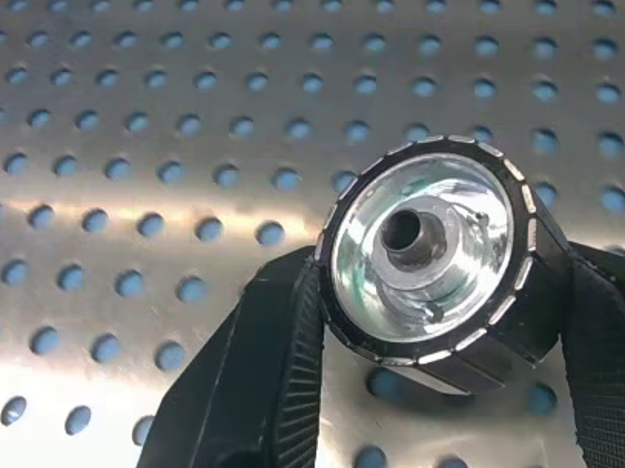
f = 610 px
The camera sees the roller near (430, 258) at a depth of 9.3 cm.
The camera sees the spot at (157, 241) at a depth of 16.0 cm.
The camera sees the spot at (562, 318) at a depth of 9.6 cm.
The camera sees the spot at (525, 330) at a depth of 9.2 cm.
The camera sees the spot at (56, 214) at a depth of 17.1 cm.
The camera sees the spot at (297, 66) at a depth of 18.0 cm.
